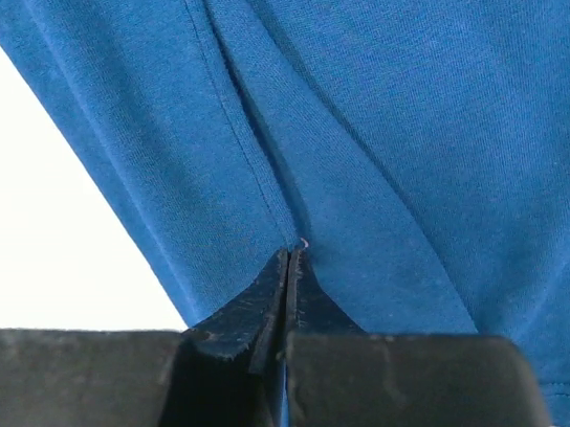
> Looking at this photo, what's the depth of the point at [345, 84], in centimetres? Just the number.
12.2
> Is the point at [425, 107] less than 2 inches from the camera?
no
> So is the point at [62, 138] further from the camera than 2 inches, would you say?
yes
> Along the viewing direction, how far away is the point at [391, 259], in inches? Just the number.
5.7
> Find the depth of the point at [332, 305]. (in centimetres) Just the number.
9.4
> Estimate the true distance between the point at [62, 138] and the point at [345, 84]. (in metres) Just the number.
0.101
